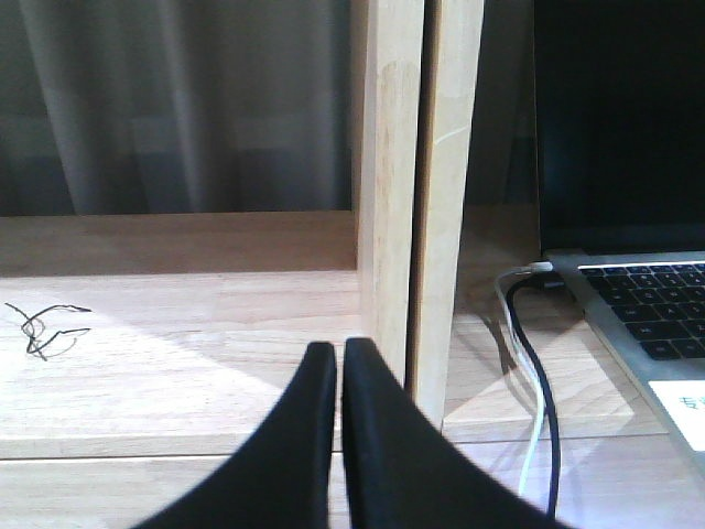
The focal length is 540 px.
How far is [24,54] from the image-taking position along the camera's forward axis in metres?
0.570

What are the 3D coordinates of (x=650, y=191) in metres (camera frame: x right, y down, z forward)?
(0.257, -0.042, 0.461)

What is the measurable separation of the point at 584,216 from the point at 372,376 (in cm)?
41.7

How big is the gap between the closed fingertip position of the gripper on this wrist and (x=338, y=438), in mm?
180

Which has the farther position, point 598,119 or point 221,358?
point 598,119

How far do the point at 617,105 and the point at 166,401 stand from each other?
0.409m

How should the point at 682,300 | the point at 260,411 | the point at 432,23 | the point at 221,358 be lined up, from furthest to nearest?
1. the point at 682,300
2. the point at 221,358
3. the point at 260,411
4. the point at 432,23

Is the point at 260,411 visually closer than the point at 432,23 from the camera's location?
No

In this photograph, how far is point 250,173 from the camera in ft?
2.082

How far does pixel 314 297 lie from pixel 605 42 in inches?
12.14

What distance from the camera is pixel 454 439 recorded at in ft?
1.047

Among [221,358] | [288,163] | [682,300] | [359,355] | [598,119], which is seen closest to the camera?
[359,355]

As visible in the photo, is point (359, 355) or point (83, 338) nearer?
point (359, 355)

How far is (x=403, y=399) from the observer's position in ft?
0.296

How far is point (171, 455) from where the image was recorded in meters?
0.314

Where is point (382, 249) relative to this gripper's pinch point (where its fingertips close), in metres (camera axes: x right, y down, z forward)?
(0.019, -0.026, 0.135)

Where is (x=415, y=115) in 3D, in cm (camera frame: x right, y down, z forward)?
(3.1, -5.3, 22.8)

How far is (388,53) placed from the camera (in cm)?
21.6

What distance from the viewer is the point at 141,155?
62.2 cm

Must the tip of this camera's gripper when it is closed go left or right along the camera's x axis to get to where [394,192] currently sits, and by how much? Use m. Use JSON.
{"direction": "right", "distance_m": 0.023}

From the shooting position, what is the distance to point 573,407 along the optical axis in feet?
1.062

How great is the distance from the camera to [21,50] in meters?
0.566

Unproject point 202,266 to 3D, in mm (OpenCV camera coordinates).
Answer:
(-121, 22, 471)

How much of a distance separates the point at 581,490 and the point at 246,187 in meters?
0.455

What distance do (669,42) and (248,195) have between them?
0.438 meters

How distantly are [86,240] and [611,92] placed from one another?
0.482m

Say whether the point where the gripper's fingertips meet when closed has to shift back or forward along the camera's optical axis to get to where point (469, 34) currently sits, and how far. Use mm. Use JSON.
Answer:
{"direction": "forward", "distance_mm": 97}
